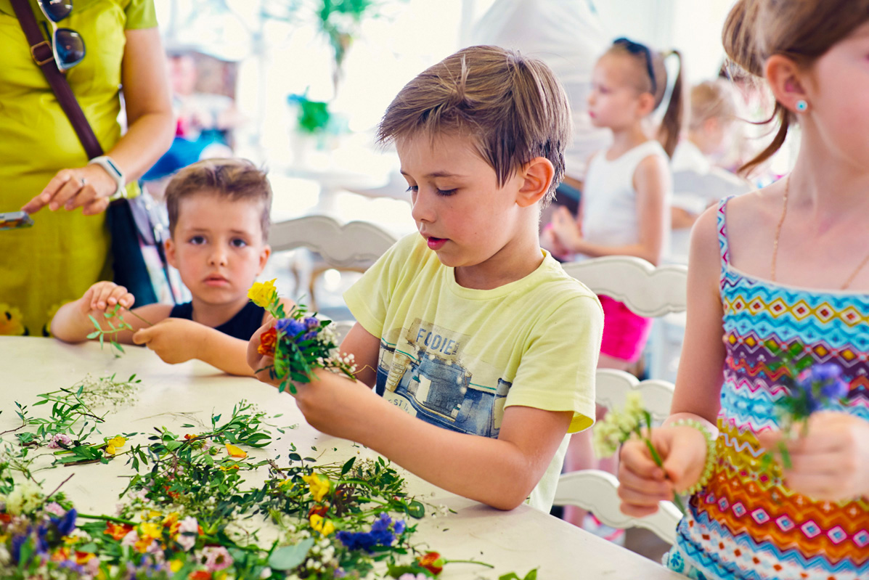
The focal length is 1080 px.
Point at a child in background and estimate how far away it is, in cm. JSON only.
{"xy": [623, 198], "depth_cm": 220.6}
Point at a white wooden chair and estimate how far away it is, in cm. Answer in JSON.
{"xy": [617, 384], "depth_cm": 140.7}
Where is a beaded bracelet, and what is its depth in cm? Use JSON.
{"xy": [708, 452], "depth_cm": 91.6}
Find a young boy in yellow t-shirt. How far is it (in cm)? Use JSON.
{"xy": [470, 292], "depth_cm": 116.8}
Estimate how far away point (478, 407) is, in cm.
112.2
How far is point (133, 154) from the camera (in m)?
1.545
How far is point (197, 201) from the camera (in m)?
1.526
